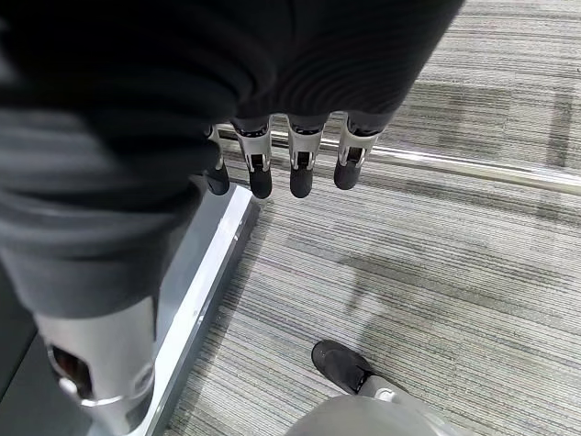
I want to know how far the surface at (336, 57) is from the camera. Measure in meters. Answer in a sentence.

It's about 0.065m away.

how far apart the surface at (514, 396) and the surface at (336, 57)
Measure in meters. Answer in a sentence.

I'd say 0.648m.

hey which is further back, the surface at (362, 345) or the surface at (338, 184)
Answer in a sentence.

The more distant is the surface at (362, 345).

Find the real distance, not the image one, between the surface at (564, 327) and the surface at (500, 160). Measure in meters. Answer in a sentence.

The distance is about 0.322m.

